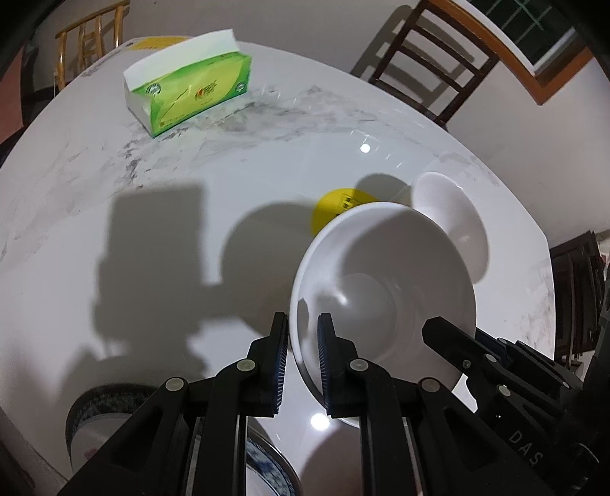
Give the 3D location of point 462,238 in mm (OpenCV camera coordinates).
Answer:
(176, -13, 221)

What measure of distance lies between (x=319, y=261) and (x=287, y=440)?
14.5 cm

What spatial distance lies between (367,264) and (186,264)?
136 mm

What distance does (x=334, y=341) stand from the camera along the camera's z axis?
3.60 inches

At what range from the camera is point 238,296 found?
0.564ft

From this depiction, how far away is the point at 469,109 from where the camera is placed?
2.352ft

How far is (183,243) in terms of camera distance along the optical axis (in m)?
0.173

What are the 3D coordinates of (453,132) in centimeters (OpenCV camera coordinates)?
(70.2, -55.7, 85.6)

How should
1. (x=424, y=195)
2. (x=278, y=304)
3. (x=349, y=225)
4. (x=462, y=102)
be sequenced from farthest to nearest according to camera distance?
(x=462, y=102), (x=424, y=195), (x=278, y=304), (x=349, y=225)

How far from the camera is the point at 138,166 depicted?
18.2 centimetres

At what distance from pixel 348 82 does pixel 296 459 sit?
50.2 cm

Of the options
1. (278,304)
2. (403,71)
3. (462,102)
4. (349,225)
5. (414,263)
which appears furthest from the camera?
(403,71)

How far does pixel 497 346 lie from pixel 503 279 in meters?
0.278

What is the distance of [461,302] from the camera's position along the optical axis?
121 millimetres

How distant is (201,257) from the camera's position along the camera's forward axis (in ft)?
0.569

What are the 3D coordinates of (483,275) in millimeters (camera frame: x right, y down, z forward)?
(169, 23, 175)

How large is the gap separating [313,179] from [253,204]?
0.067m

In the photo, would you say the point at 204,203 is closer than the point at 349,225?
No

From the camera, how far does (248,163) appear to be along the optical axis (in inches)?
8.46

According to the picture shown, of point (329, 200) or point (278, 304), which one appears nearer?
point (278, 304)

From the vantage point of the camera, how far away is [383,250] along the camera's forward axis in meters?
0.146

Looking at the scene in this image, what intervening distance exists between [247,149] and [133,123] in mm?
154

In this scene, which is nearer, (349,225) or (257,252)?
(349,225)
